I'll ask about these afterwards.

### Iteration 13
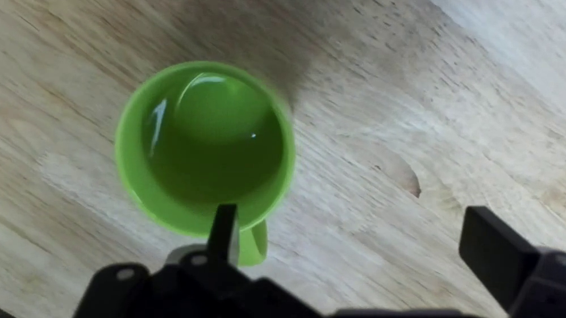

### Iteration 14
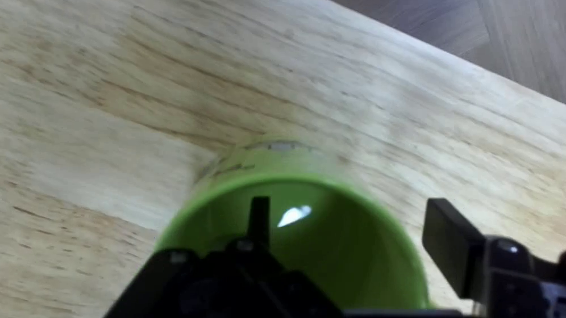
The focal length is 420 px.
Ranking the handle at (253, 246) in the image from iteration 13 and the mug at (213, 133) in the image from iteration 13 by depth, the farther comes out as the mug.
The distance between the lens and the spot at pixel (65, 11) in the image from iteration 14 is 190 mm.
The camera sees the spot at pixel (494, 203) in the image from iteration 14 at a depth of 228 mm.
